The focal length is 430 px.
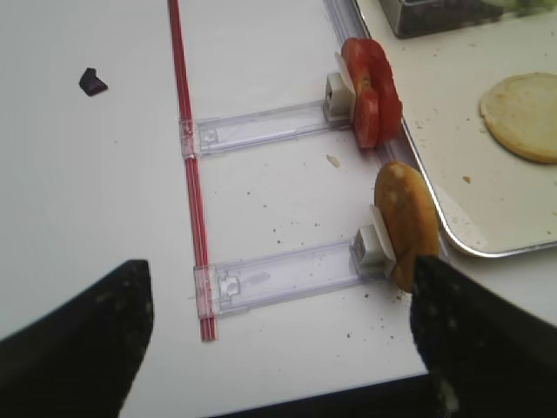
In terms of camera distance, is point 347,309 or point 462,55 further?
point 462,55

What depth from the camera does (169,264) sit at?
334 mm

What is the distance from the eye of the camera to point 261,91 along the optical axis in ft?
1.337

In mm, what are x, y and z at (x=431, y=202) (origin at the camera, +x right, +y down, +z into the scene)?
(88, 8, 247)

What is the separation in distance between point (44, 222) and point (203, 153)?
142 millimetres

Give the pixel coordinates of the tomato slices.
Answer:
(373, 91)

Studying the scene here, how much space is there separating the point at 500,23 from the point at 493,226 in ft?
0.726

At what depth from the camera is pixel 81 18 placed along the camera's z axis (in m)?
0.465

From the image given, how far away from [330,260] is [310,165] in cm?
8.6

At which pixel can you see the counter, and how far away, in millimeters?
[97, 183], 371 millimeters

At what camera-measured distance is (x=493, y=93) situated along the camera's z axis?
1.253 feet

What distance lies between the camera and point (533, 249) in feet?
0.982

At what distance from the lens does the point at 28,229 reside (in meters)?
0.354

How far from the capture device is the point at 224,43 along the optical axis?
1.436 feet

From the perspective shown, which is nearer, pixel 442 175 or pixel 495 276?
pixel 495 276

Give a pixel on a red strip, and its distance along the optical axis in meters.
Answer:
(187, 166), 0.373 meters

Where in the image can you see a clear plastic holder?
(287, 273)

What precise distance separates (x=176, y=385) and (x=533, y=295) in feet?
0.856

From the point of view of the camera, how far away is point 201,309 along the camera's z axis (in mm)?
316

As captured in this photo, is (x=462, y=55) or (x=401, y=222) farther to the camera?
(x=462, y=55)

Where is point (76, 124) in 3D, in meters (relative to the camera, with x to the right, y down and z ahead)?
(-0.190, -0.061, 0.401)
